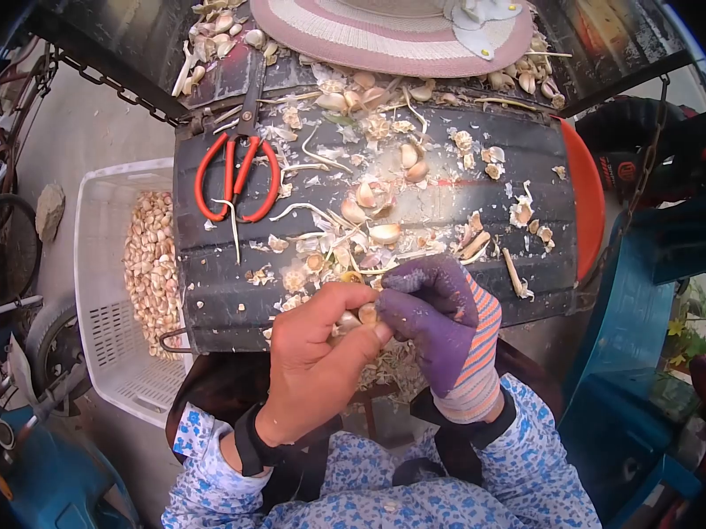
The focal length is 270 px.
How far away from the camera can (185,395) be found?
0.860ft

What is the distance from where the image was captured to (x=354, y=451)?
366mm

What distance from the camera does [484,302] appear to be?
6.24 inches

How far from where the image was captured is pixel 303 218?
0.900 feet

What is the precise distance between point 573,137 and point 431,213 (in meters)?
0.733

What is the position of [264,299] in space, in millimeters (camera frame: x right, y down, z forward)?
(-96, 38, 282)

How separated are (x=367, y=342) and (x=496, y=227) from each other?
0.217 metres

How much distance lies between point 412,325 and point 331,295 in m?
0.056

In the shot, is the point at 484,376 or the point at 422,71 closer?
the point at 484,376

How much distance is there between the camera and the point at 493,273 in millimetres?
287

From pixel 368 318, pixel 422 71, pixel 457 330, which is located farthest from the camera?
pixel 422 71

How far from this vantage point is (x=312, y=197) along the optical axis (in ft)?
0.895

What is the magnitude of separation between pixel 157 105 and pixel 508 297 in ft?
1.585

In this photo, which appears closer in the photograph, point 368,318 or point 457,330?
point 457,330

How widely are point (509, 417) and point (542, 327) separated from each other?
76.4cm

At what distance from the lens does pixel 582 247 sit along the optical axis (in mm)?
630

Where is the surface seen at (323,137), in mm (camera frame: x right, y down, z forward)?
(-31, -137, 268)

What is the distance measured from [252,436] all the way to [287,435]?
0.031m

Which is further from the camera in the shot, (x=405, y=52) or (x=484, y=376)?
(x=405, y=52)

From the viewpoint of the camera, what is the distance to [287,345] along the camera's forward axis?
15.7 cm

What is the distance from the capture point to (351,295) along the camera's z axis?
6.99 inches

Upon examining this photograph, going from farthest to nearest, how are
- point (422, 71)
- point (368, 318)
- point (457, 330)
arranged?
point (422, 71) → point (368, 318) → point (457, 330)

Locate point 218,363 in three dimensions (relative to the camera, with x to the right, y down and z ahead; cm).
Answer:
(-20.9, 15.3, 36.5)
